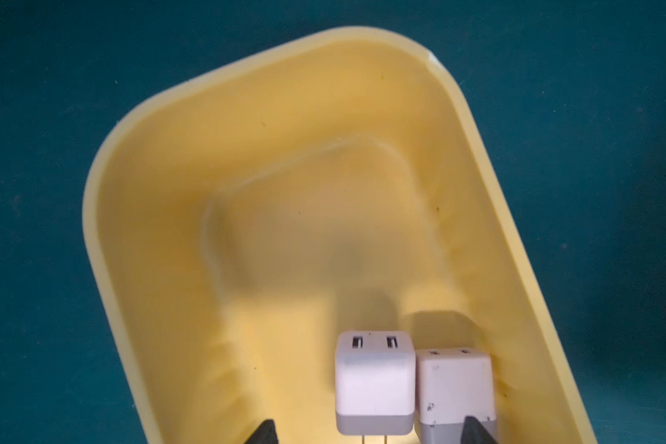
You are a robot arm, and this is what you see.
Along its own axes, the gripper should go toward the yellow bin @ (154, 233) by 4.1 inches to the left and 1.4 inches up.
From the lens, the yellow bin @ (154, 233) is about 5.4 inches away.
